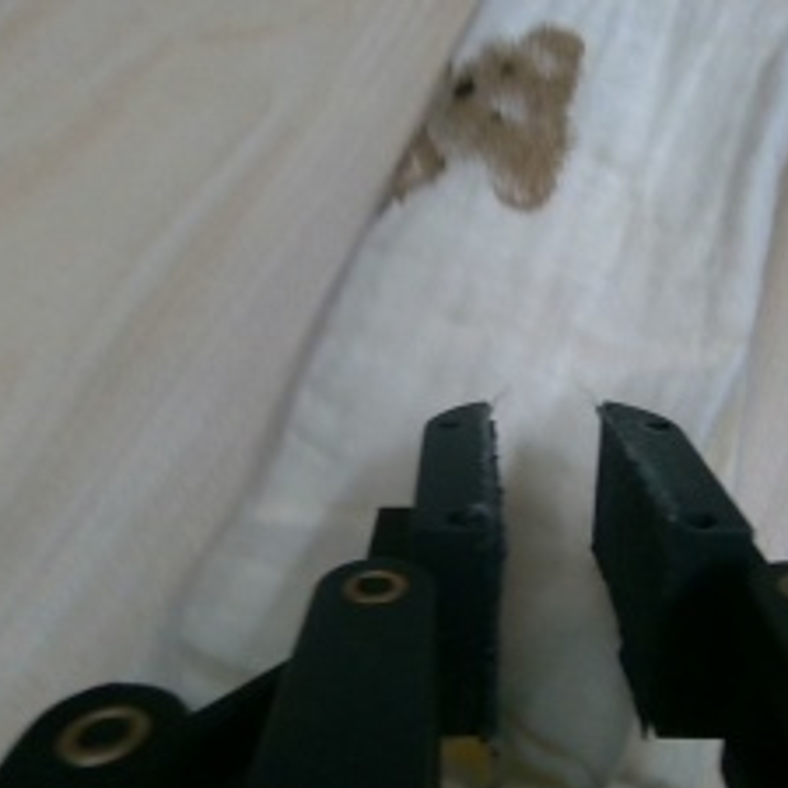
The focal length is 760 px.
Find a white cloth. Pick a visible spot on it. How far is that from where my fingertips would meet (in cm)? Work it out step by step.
Where the fingertips would meet: at (544, 471), depth ≈ 11.4 cm
White cloth: at (569, 306), depth ≈ 13.4 cm
Ahead = object depth - fingertip depth = 13.4 - 11.4 = 2.0 cm
Right of the fingertips ≈ 0.6 cm
Down from the fingertips ≈ -2.8 cm
Distance = √(ahead² + right² + down²) = √(2.0² + 0.6² + (-2.8)²) = 3.5 cm
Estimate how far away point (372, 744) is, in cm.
5.3
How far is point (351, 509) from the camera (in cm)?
11.1
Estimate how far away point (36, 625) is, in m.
0.121
